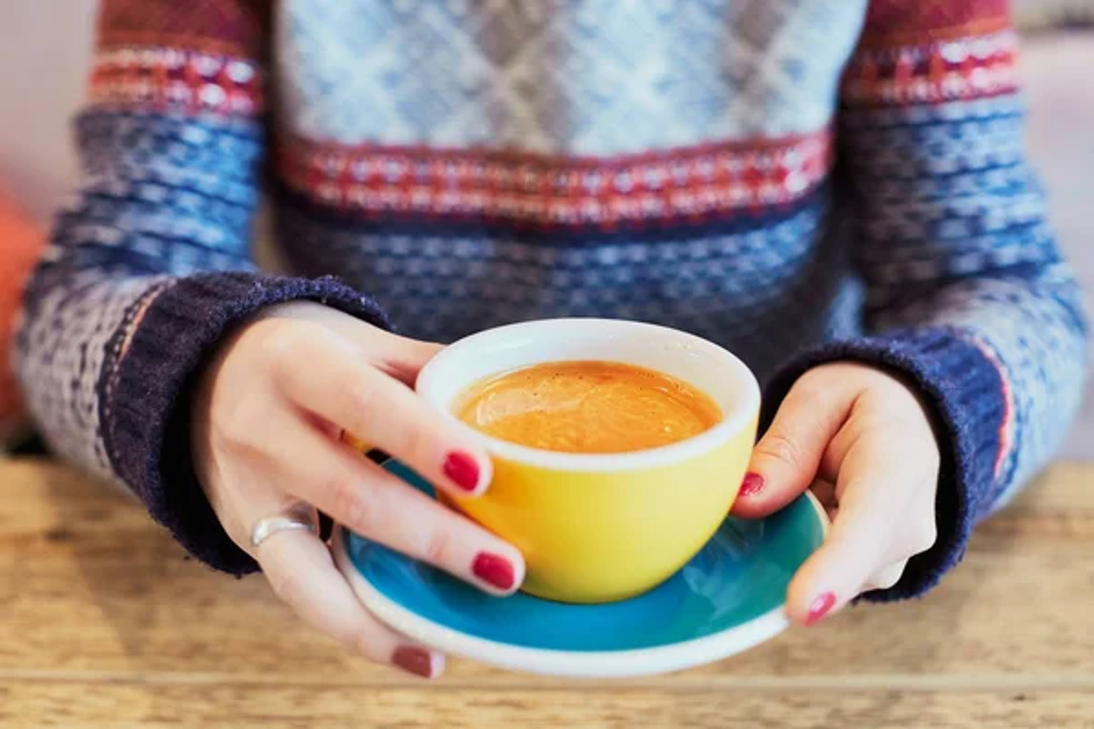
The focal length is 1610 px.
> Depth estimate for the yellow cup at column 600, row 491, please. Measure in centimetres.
43.8 centimetres
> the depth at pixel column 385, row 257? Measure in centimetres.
75.4 centimetres
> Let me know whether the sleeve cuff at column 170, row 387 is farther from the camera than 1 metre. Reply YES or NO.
NO
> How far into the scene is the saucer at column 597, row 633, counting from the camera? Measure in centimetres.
46.2 centimetres
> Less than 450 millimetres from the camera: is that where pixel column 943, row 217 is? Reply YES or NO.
NO
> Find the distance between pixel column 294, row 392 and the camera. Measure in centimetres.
48.3 centimetres
